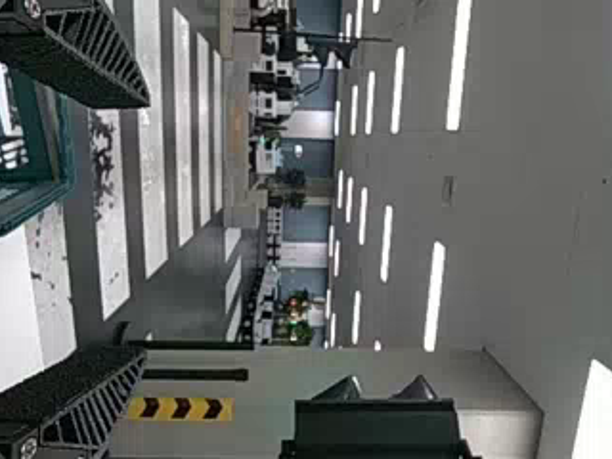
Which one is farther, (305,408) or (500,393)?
(500,393)

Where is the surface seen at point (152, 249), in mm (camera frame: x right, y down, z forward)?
(-1240, 161, 3332)

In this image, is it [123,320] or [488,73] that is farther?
[488,73]

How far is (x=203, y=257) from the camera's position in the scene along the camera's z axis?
17.234 ft

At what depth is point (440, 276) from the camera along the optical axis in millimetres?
4313

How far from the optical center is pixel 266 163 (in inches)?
359.75

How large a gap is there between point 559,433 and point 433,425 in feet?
3.69

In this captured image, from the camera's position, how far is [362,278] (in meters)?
8.65

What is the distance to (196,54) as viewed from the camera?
14.806 ft

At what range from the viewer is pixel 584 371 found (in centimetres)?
218.0

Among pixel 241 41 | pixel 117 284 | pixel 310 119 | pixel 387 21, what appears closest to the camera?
pixel 117 284

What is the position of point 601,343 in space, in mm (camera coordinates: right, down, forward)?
(1477, 570, 2063)

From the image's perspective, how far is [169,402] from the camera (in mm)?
2481

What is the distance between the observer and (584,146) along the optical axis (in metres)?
2.23

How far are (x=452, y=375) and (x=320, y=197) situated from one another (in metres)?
11.36

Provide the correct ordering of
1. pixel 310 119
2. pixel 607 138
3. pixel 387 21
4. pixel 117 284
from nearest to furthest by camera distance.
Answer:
1. pixel 607 138
2. pixel 117 284
3. pixel 387 21
4. pixel 310 119

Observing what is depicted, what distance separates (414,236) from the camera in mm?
5270

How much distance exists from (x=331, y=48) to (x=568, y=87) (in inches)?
167.92

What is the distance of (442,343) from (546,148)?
2.29 metres

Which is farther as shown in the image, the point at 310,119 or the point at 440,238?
the point at 310,119

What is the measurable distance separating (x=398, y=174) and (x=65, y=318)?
4992 mm

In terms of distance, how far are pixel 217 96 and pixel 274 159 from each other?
3615mm

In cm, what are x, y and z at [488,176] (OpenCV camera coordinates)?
(147.2, -42.6, 333.9)
